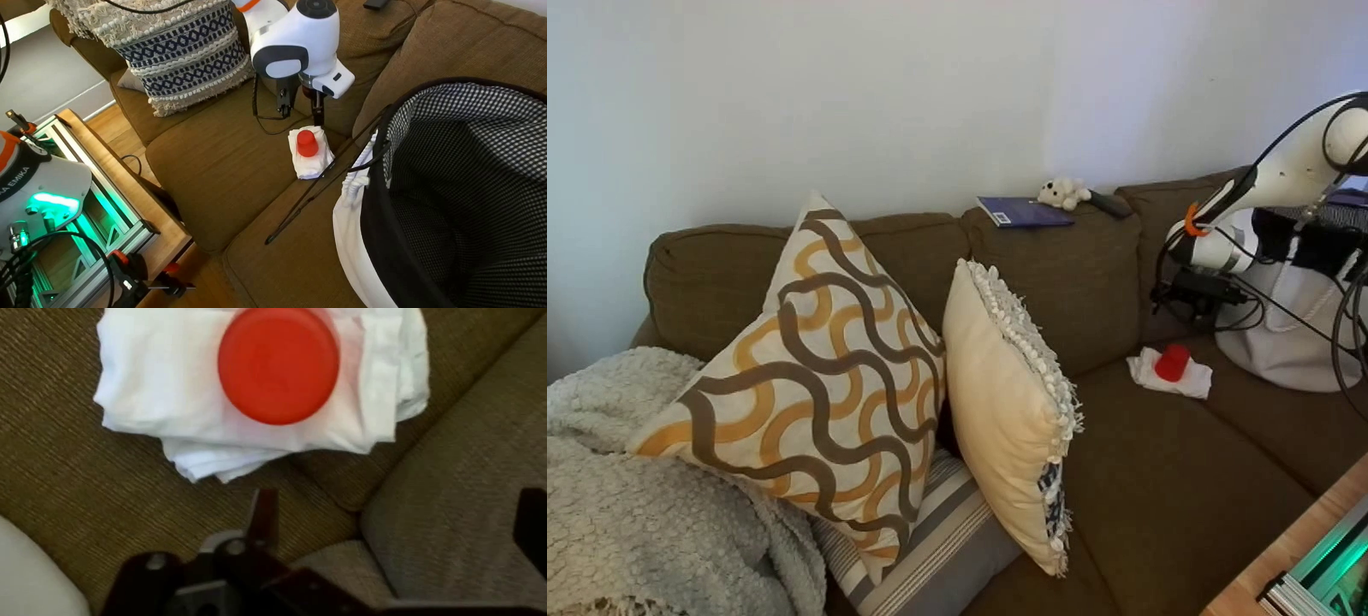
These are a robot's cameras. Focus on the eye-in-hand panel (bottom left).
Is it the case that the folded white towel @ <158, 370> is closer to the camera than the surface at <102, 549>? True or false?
True.

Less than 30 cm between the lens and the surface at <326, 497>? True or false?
False.

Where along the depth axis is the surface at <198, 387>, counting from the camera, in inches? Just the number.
11.0

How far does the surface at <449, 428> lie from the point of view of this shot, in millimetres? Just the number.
323

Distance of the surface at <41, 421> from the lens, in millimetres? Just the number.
339

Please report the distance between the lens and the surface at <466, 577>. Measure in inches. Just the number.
10.3

